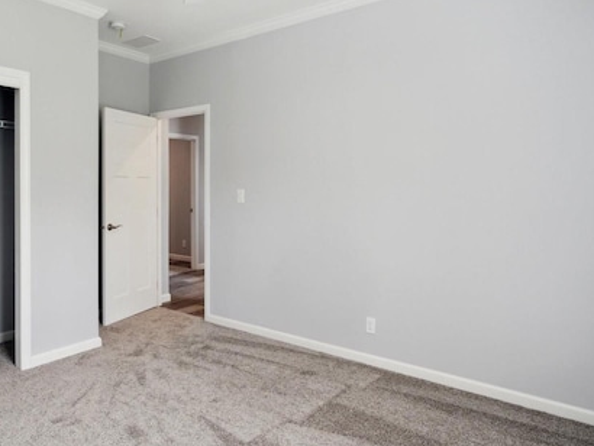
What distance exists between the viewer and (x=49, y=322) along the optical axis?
3377 millimetres

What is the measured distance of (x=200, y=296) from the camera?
5.71 meters

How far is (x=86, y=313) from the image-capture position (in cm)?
365

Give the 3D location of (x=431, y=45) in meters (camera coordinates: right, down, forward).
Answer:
(0.88, -1.20, 3.32)

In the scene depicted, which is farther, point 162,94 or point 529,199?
point 162,94

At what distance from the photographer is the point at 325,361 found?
3.68 meters

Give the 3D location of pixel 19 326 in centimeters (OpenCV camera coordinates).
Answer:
(-202, 76, 321)

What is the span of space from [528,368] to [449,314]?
529 mm

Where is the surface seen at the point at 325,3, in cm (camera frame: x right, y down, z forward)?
(20, -168, 368)

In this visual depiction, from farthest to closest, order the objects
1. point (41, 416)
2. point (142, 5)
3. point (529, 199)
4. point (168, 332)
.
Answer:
point (168, 332)
point (142, 5)
point (529, 199)
point (41, 416)

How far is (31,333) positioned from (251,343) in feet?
5.70

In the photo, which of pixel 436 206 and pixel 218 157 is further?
pixel 218 157

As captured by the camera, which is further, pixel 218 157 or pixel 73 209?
pixel 218 157

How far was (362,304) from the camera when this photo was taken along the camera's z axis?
12.0 feet

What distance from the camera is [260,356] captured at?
146 inches

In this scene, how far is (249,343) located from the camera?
13.1 feet

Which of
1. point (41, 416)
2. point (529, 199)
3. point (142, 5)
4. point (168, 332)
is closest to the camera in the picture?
point (41, 416)

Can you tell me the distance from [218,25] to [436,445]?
354 cm

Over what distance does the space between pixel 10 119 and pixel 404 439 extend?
3.78 metres

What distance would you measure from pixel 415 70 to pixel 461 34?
0.35 meters

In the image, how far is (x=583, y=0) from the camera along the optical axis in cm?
287

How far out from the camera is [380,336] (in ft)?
11.8

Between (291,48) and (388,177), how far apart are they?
1384mm
